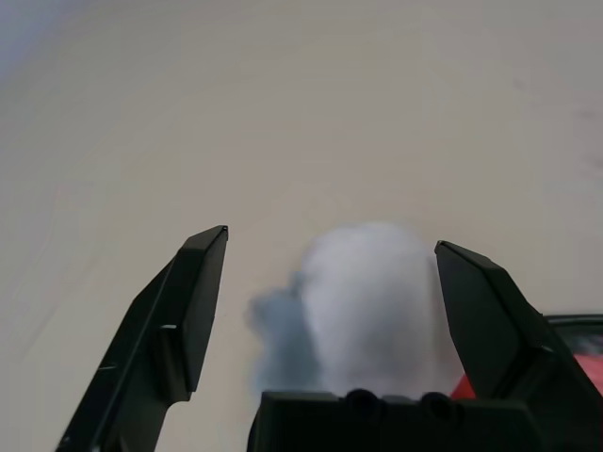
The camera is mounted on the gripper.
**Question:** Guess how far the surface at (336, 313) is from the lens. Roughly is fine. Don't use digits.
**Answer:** Two hundred nineteen millimetres

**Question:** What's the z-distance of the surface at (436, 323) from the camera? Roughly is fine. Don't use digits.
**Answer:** One hundred ninety-nine millimetres

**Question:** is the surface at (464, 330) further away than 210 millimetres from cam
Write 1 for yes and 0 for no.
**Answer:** 0

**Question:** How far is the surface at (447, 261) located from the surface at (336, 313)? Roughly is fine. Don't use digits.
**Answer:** One hundred ten millimetres

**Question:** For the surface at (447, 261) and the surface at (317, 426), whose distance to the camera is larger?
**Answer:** The surface at (447, 261)

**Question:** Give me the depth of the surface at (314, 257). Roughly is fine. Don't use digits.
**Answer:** Two hundred forty-one millimetres

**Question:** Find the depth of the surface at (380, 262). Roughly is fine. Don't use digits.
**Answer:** Two hundred twenty-five millimetres

